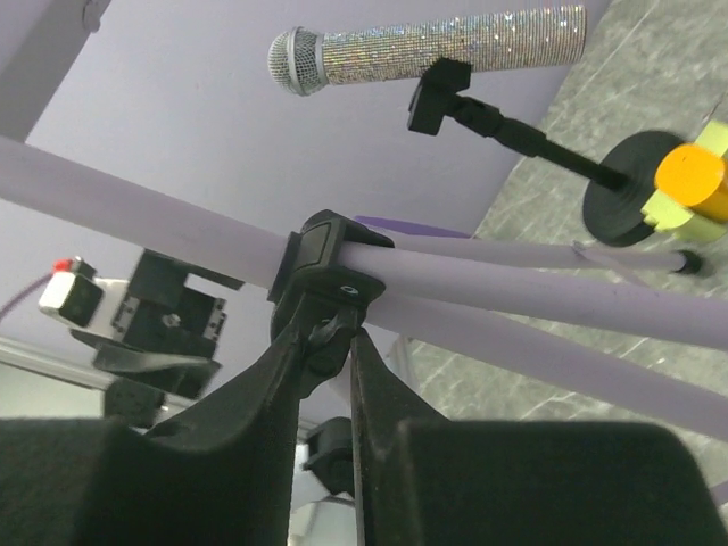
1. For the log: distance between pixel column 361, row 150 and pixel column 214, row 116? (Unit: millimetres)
~218 mm
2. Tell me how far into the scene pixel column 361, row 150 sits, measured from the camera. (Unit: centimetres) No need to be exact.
~74 cm
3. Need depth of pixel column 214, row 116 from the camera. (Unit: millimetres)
~702 mm
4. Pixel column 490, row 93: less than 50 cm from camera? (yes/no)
no
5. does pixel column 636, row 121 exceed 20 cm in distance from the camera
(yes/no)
yes
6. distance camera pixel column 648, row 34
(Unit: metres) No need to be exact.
~0.52 m
